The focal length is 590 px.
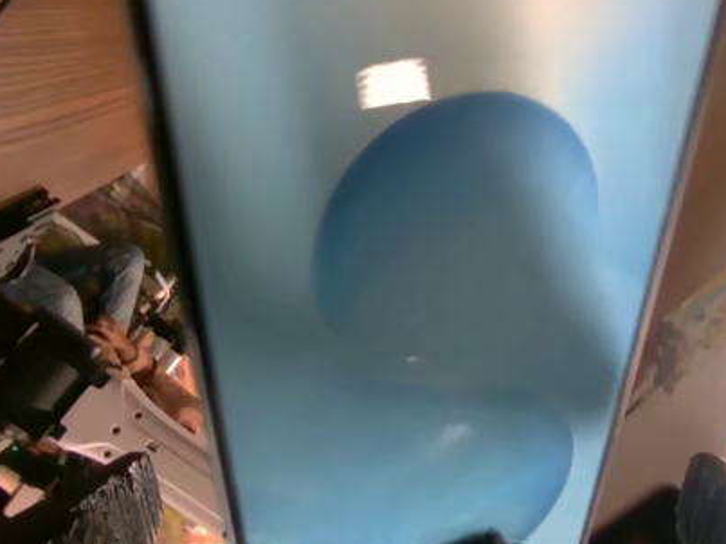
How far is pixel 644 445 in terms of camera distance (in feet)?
9.00

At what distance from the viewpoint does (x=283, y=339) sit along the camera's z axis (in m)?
0.08

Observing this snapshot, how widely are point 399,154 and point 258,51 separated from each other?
0.76 inches

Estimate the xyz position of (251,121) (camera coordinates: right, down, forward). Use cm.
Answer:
(-1.2, -1.6, 6.4)

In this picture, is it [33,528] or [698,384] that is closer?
[33,528]

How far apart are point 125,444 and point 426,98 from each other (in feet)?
1.54

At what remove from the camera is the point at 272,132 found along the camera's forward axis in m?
0.07

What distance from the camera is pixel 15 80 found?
1.363 ft

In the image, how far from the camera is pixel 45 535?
71 mm

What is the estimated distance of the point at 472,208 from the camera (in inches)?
2.96

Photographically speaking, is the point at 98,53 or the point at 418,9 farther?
the point at 98,53

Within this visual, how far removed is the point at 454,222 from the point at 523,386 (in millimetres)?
33

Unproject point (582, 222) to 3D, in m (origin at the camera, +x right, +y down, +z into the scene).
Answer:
(0.031, -0.007, 0.079)

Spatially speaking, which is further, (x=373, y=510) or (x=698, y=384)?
(x=698, y=384)

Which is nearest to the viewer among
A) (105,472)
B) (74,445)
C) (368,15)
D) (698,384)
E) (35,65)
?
(368,15)

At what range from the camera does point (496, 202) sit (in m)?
0.08

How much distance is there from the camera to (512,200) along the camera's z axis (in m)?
0.08

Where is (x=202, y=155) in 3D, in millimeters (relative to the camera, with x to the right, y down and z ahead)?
(-17, -12, 65)

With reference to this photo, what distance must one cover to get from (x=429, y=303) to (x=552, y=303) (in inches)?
0.77

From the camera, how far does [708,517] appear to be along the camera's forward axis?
0.08 metres

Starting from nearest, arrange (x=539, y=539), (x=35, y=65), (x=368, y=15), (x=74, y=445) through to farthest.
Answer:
(x=368, y=15)
(x=539, y=539)
(x=35, y=65)
(x=74, y=445)

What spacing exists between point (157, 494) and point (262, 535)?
1.8cm
